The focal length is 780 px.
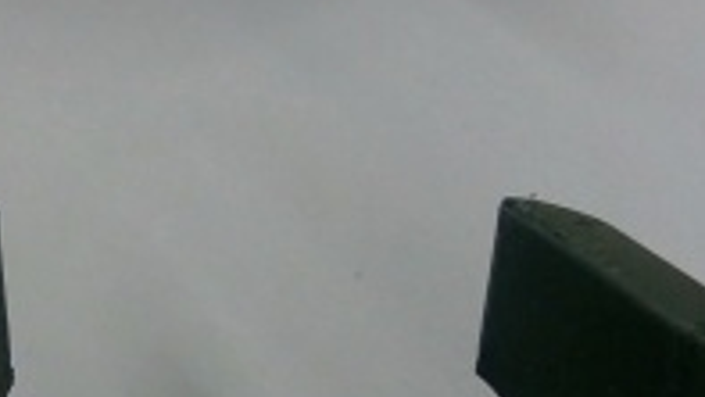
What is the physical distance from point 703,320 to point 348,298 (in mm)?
105

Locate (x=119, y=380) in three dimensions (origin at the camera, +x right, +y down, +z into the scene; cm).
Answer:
(-4.8, 3.8, 15.3)

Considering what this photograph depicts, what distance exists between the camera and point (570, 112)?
23.7 centimetres

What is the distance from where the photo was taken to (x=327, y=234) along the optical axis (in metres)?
0.190

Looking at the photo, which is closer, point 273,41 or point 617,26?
point 273,41

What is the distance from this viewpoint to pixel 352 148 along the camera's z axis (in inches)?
8.27

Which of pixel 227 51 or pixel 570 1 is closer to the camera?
pixel 227 51

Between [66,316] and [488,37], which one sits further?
[488,37]

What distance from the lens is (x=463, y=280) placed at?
0.627 ft

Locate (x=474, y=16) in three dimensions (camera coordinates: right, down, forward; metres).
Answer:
(0.035, -0.055, 0.256)

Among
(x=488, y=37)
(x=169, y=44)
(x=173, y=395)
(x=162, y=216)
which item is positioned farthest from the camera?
(x=488, y=37)

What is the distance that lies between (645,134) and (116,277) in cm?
15.3

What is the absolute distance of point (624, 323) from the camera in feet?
0.283

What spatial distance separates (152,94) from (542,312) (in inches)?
5.38

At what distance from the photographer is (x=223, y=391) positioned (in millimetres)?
158

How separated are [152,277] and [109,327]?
0.016 m

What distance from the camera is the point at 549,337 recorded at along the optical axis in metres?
0.098

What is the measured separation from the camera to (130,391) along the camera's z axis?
0.152 meters

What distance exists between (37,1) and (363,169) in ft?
0.348

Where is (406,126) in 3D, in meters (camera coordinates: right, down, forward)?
(0.013, -0.019, 0.219)

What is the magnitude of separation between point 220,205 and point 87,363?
5.2 cm

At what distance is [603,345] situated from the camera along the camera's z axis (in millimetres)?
89

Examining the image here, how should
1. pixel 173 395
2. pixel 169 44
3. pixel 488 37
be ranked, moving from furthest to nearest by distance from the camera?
1. pixel 488 37
2. pixel 169 44
3. pixel 173 395
